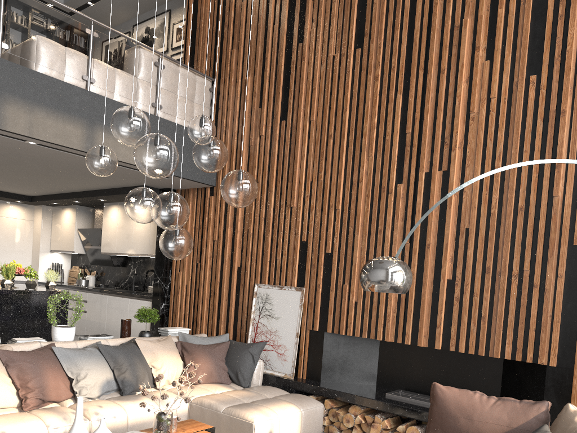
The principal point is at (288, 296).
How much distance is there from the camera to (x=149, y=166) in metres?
2.57

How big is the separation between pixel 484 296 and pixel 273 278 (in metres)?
2.38

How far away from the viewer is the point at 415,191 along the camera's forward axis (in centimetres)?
464

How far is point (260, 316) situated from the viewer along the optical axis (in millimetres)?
5720

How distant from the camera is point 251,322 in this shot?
5.78m

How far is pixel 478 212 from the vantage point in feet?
14.0

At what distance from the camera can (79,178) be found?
648cm

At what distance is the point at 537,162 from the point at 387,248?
79.5 inches

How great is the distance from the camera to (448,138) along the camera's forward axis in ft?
14.6

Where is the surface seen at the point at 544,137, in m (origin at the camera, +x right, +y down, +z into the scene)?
(2.06, -1.28, 3.97)

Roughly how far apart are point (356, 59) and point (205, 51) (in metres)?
2.42

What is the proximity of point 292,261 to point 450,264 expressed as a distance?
1.79 metres

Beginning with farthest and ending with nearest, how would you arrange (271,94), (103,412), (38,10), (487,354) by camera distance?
(271,94), (38,10), (487,354), (103,412)

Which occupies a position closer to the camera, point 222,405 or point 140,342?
point 222,405

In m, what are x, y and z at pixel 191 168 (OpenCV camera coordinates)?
(-1.17, -1.56, 5.98)

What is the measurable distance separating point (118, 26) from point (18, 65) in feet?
16.6

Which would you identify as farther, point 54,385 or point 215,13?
point 215,13

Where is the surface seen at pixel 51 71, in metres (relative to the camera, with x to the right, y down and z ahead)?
(-2.26, -2.14, 4.70)

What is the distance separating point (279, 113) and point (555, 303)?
3.57 meters

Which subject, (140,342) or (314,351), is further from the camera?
(314,351)

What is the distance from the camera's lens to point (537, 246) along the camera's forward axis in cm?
398

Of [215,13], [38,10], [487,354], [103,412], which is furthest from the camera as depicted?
[215,13]

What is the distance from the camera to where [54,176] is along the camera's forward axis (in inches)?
254
